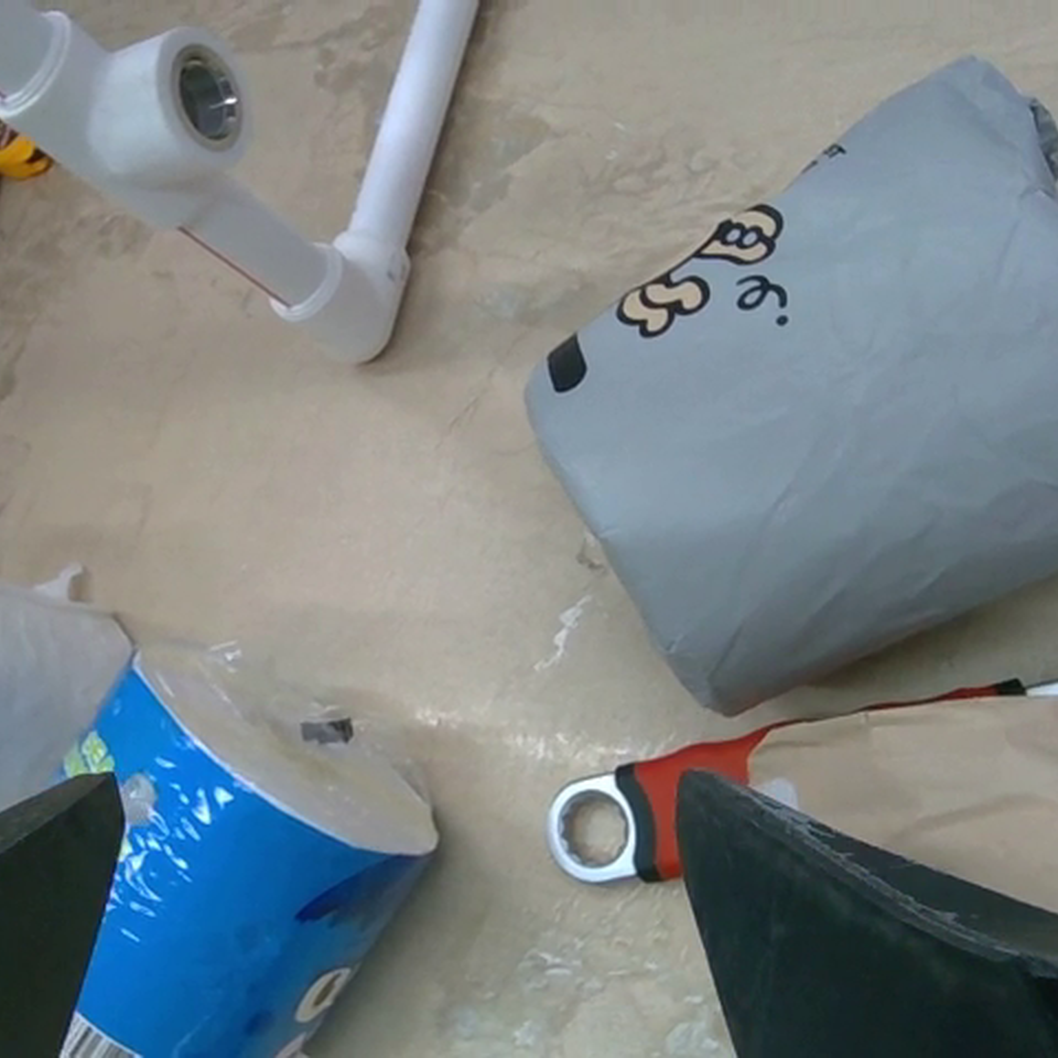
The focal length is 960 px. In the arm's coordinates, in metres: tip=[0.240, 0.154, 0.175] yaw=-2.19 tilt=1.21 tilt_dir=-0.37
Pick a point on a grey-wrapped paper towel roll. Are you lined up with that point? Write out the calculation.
Grey-wrapped paper towel roll: at (898, 406)
Spot straight below the gripper: (703, 850)
Gap right in the picture ≈ 0.077 m
Gap up in the picture ≈ 0.076 m
Picture right, in the arm's axes = (cos(yaw), sin(yaw)) = (cos(-2.19), sin(-2.19)) = (-0.580, -0.814)
Picture up, in the arm's axes = (-sin(yaw), cos(yaw)) = (0.814, -0.580)
Move = gap right × picture right + gap up × picture up = 0.077 × (-0.580, -0.814) + 0.076 × (0.814, -0.580) = (0.017, -0.107) m
Target = tip + move = (0.240, 0.154) + (0.017, -0.107) = (0.257, 0.047) m
Length of the move = √(0.017² + (-0.107)²) = 0.108 m
Lined up (within 0.02 m)? 0.108 ≥ 0.02, so no
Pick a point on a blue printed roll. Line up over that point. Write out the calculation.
Blue printed roll: at (281, 836)
Spot straight below the gripper: (703, 850)
Gap right in the picture ≈ -0.081 m
Gap up in the picture ≈ 0.002 m
Picture right, in the arm's axes = (cos(yaw), sin(yaw)) = (cos(-2.19), sin(-2.19)) = (-0.580, -0.814)
Picture up, in the arm's axes = (-sin(yaw), cos(yaw)) = (0.814, -0.580)
Move = gap right × picture right + gap up × picture up = -0.081 × (-0.580, -0.814) + 0.002 × (0.814, -0.580) = (0.049, 0.065) m
Target = tip + move = (0.240, 0.154) + (0.049, 0.065) = (0.289, 0.219) m
Length of the move = √(0.049² + 0.065²) = 0.081 m
Already lined up (within 0.02 m)? 0.081 ≥ 0.02, so no
